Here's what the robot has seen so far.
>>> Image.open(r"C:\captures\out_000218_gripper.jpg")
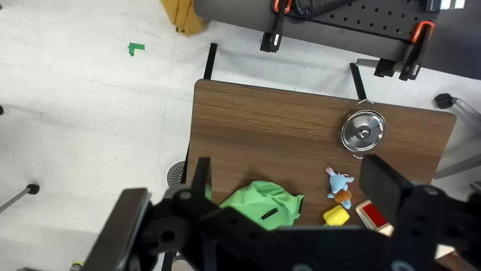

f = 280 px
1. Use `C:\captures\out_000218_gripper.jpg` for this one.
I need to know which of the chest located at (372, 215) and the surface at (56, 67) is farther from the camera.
surface at (56, 67)
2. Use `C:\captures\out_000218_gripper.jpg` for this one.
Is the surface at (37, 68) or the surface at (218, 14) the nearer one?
surface at (218, 14)
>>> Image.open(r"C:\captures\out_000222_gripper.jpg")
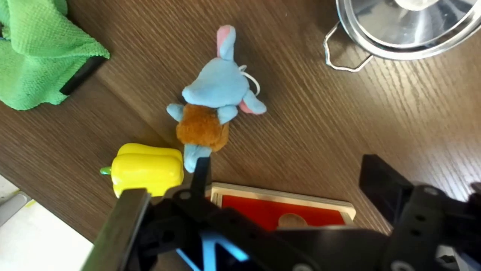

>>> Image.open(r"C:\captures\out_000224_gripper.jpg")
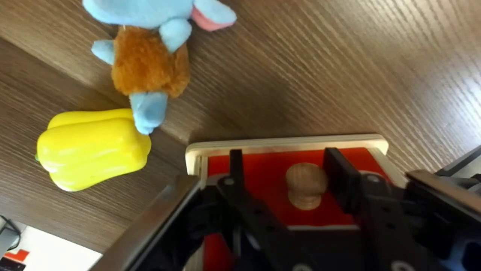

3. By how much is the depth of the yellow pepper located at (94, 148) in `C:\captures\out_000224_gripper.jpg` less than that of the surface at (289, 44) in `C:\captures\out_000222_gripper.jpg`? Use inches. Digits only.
2.1
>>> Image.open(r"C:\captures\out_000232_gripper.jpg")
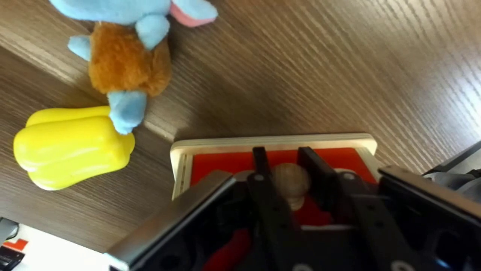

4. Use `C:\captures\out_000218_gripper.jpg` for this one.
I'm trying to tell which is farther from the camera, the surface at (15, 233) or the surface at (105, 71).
surface at (15, 233)
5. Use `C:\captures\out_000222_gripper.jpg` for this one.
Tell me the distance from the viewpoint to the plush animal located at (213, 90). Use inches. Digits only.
7.7
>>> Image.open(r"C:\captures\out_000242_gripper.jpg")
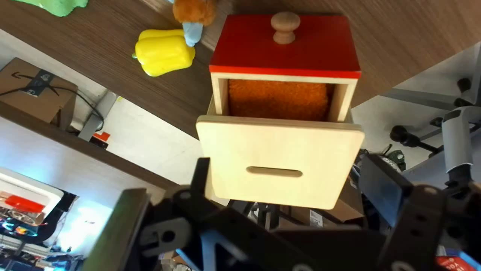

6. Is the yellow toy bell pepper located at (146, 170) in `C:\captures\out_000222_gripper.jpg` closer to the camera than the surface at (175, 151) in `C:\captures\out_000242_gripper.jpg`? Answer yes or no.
Yes
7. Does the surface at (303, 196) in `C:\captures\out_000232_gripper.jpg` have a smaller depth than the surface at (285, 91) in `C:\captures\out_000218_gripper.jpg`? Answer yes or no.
Yes
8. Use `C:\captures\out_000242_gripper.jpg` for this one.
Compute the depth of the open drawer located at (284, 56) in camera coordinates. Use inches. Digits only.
8.8
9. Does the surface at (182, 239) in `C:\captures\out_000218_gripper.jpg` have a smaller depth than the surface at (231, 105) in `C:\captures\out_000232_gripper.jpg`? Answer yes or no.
Yes
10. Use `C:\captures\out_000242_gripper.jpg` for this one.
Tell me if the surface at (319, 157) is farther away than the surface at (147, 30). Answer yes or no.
No
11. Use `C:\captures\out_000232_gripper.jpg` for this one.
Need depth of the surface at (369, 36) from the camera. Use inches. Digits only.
6.4
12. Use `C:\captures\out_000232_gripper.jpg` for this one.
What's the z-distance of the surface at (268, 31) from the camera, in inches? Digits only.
6.3
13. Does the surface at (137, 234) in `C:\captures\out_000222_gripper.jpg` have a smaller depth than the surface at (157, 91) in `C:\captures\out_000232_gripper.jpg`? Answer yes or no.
Yes
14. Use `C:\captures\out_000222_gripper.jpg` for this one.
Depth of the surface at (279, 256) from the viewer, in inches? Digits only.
2.9
